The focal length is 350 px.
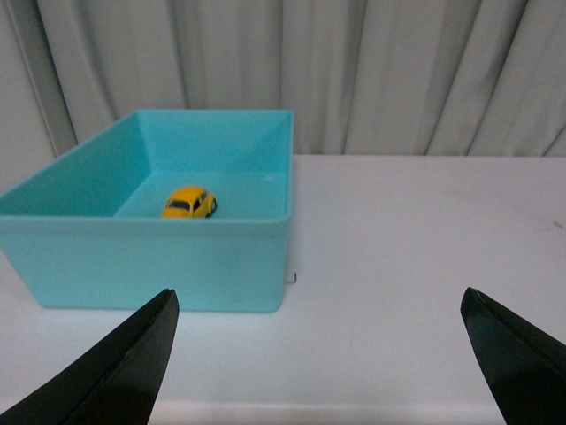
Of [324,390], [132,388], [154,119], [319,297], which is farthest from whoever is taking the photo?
[154,119]

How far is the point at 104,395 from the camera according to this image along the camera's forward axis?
0.219 feet

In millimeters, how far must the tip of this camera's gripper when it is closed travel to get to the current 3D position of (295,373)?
194

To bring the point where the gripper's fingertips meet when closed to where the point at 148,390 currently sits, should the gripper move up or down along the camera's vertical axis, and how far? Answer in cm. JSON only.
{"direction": "down", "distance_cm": 2.0}

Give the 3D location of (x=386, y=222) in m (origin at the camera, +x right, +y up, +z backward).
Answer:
(0.134, -0.006, -0.457)

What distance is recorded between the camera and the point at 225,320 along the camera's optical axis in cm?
30.7

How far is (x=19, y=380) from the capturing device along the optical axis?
26.5 cm

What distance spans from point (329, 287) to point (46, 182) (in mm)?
287

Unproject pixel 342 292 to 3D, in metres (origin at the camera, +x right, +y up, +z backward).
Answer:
(0.057, -0.071, -0.337)

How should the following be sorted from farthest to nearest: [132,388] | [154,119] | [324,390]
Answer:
[154,119] > [324,390] > [132,388]

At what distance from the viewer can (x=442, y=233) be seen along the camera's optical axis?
439 millimetres

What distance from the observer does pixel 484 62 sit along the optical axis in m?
0.532

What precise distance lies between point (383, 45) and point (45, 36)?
1.568 feet

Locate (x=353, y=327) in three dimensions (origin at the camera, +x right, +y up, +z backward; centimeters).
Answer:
(6.1, -9.4, -30.2)

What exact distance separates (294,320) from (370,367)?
7.2cm

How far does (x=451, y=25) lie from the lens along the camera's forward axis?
49.6cm

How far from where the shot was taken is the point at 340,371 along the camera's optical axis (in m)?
0.271

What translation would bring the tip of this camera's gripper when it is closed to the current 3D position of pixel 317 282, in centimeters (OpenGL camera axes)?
(2.5, -4.3, -24.7)

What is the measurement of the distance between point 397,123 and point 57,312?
0.524 meters

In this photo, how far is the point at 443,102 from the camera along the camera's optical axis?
1.840 feet

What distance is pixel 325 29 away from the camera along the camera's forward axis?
0.495m

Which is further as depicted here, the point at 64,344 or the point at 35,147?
the point at 35,147

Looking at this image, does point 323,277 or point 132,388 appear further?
point 323,277

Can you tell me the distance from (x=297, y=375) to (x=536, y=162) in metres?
0.578

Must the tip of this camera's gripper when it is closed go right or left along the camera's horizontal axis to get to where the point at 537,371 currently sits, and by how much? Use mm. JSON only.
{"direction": "right", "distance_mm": 45}

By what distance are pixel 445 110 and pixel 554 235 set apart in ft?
0.809

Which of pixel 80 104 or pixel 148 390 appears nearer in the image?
pixel 148 390
